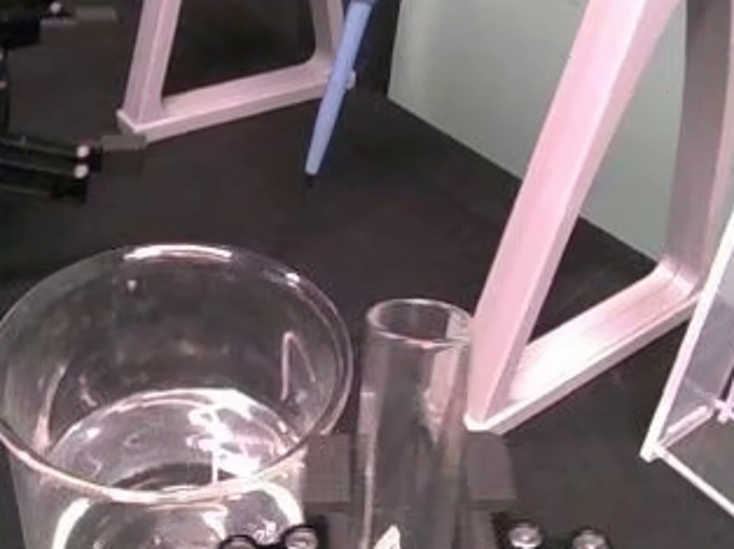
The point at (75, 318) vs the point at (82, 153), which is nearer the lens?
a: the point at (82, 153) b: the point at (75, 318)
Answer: b
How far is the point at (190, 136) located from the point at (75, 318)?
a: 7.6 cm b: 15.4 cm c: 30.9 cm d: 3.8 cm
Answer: c
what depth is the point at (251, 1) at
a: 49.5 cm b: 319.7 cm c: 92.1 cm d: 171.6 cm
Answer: c
